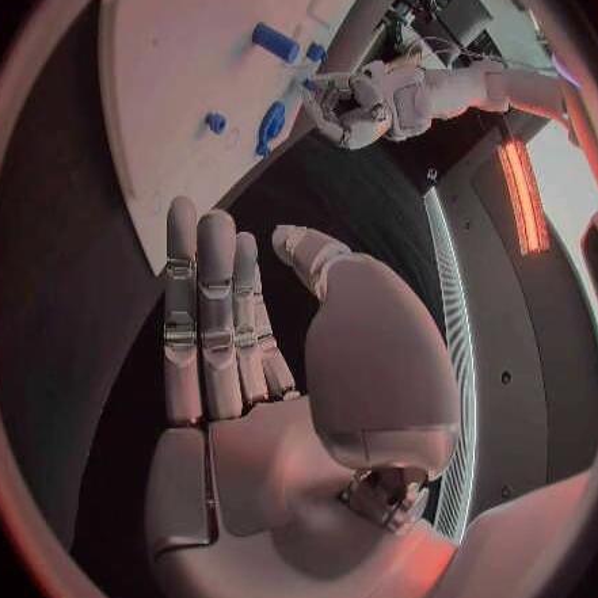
The surface at (243, 170) to the surface at (145, 194), how far? Answer in a sentence. -> The estimated distance from the surface at (145, 194) to the surface at (243, 170) is 207 mm.
Tell me how far into the scene the surface at (243, 170) sits, measured from the camera. Answer in a sentence. -> Along the camera's viewing axis, the surface at (243, 170) is 280 mm out.
closer to camera: the surface at (227, 155) or the surface at (221, 138)? Answer in a sentence. -> Of the surface at (227, 155) and the surface at (221, 138), the camera is closer to the surface at (221, 138).
